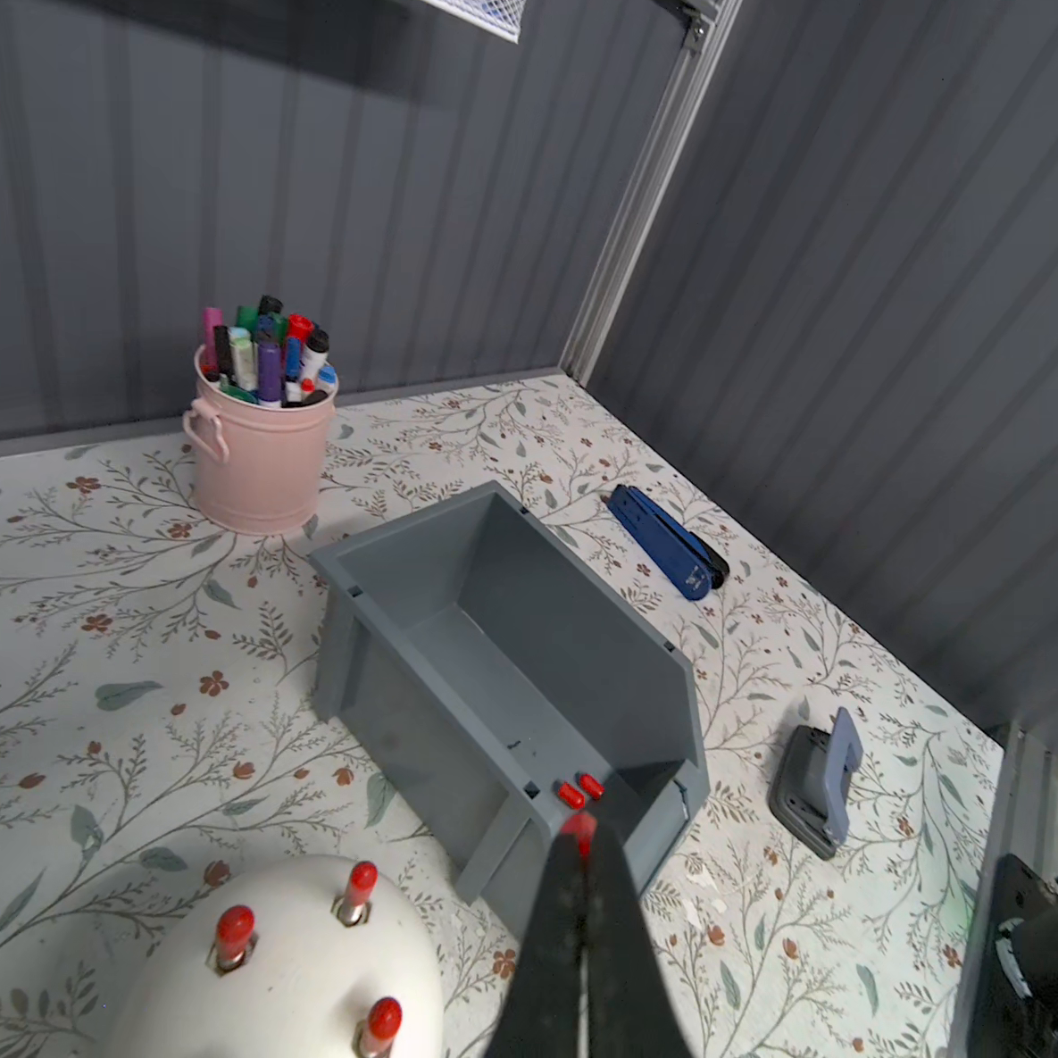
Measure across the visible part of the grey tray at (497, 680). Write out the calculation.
True size ≈ 25.9 cm
Edge pixels: (377, 528), (653, 879)
Apparent size = √((653 - 377)² + (879 - 528)²) = 447 px
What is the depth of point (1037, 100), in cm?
56.0
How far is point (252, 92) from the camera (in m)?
0.45
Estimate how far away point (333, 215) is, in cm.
55.1
